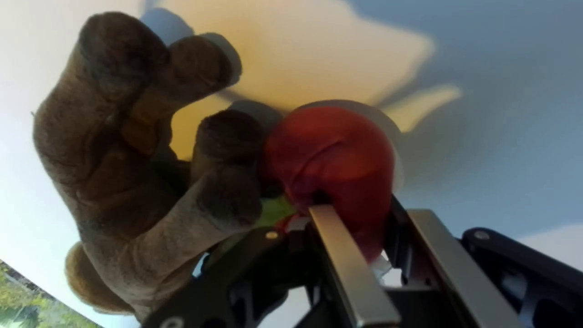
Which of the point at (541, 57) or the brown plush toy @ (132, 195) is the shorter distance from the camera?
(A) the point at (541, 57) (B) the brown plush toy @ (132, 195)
A
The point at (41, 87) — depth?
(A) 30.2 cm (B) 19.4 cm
B
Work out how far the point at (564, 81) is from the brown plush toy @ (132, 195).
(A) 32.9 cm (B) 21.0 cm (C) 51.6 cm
B
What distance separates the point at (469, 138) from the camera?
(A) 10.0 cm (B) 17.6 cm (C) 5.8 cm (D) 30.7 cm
B
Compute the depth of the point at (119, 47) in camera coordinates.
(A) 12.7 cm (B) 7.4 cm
A
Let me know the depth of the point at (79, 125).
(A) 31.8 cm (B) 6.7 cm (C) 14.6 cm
C
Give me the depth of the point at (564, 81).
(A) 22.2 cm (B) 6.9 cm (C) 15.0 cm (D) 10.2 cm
C
